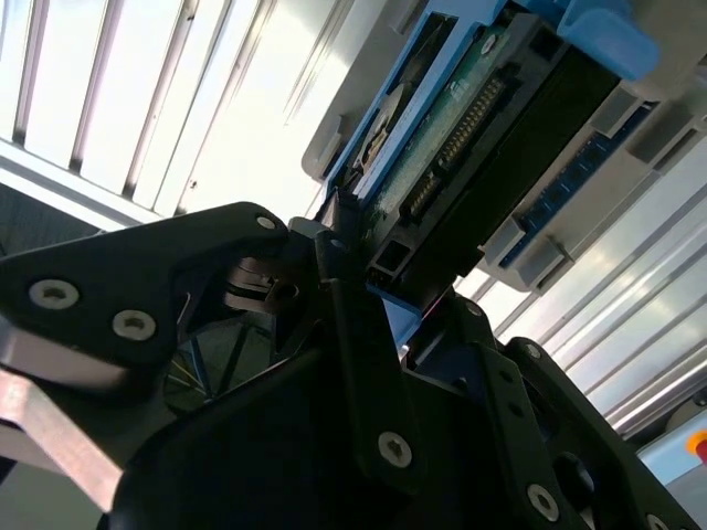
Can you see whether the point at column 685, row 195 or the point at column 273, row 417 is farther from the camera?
the point at column 685, row 195
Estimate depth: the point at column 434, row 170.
11.1cm
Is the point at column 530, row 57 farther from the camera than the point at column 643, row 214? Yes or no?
no
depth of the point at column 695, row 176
30.3cm
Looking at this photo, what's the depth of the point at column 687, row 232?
32.6cm
